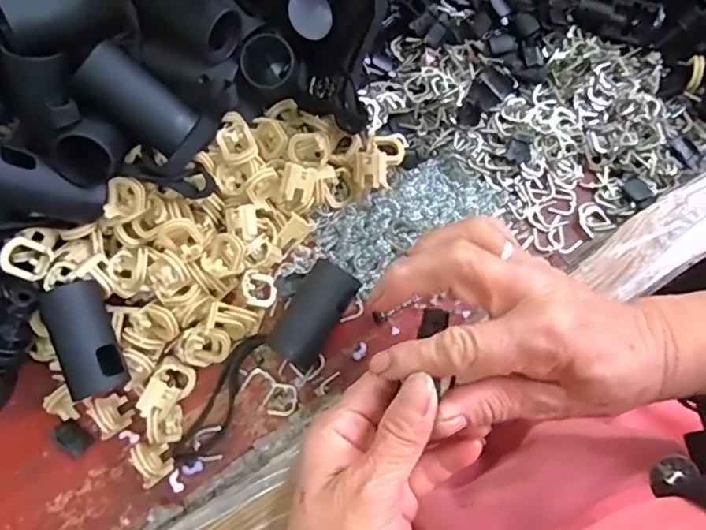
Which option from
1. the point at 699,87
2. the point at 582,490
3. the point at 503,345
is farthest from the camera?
the point at 699,87

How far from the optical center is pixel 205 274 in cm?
32.3

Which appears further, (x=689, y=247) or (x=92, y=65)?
(x=689, y=247)

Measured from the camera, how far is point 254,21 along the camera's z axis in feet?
1.070

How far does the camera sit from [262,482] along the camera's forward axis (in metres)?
0.309

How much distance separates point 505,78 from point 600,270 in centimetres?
14.4

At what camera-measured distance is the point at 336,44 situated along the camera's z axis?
13.66 inches

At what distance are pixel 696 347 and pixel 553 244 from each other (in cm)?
13.2

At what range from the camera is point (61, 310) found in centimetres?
29.6

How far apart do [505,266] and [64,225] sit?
0.248 meters

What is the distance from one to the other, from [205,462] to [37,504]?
0.322 ft

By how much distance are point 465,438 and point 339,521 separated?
70 mm

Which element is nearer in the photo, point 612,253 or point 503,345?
point 503,345

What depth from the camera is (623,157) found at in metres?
0.367

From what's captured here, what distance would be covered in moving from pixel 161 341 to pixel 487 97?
0.266 metres

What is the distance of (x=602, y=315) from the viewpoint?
232 millimetres

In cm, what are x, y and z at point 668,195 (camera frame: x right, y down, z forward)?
(20.3, -4.5, 35.3)

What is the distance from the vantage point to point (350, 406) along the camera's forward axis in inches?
9.50

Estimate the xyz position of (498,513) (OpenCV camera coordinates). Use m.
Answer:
(0.076, 0.130, 0.288)

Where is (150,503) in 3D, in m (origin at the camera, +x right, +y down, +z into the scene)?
(-0.118, 0.138, 0.318)

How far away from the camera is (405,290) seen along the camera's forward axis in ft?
0.746

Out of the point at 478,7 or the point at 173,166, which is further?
the point at 478,7

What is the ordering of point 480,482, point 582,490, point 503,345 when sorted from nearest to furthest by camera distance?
point 503,345 → point 582,490 → point 480,482
